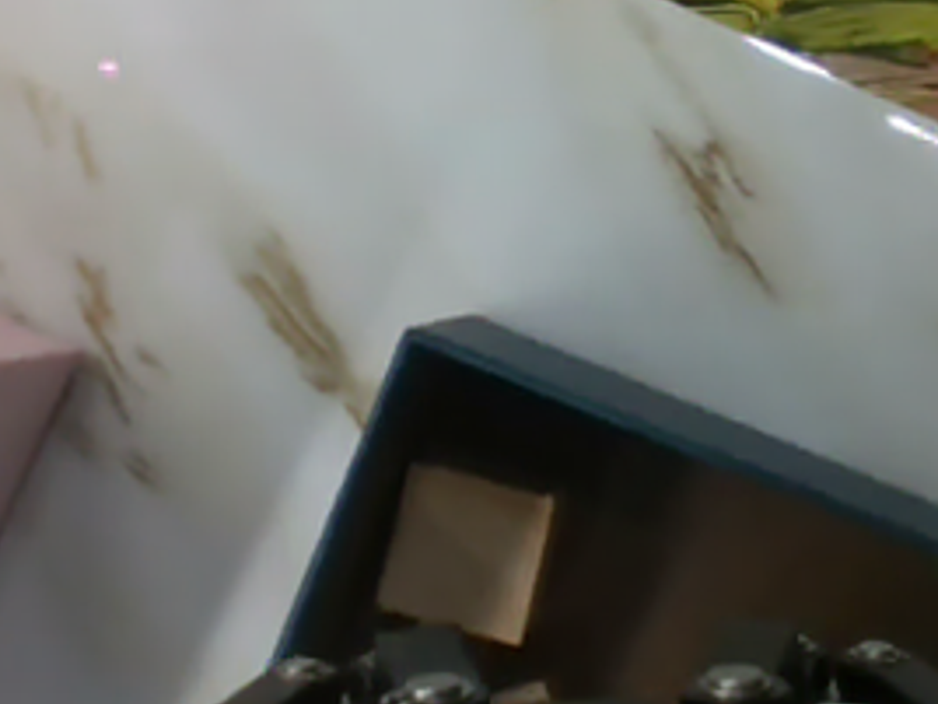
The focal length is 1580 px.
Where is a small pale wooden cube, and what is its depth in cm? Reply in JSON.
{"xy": [467, 555], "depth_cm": 31.8}
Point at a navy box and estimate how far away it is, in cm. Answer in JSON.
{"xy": [715, 527], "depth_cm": 34.3}
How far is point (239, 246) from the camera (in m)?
0.35
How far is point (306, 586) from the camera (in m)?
0.28
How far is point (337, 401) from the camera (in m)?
0.35
